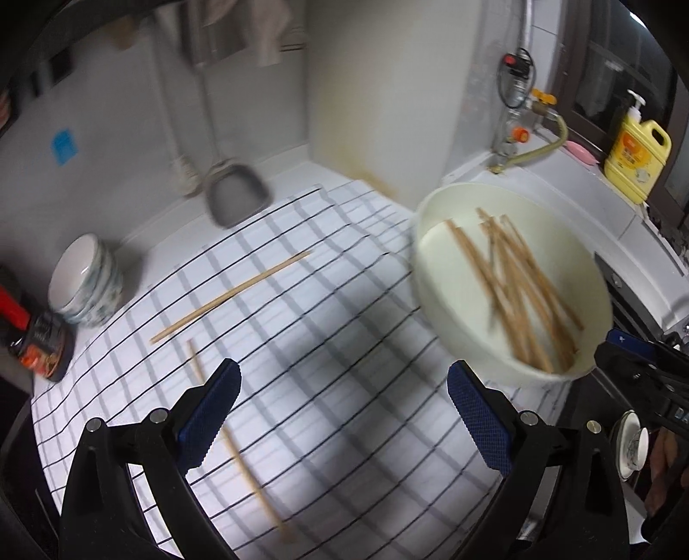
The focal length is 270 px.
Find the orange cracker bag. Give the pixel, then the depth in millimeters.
This photo doesn't show any orange cracker bag.
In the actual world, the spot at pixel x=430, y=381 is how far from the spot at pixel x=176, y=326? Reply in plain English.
~295 millimeters
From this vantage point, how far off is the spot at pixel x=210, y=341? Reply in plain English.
Close to 267 millimeters.
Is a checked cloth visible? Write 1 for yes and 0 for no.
1
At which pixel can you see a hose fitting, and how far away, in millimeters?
x=513, y=142, 418 millimeters
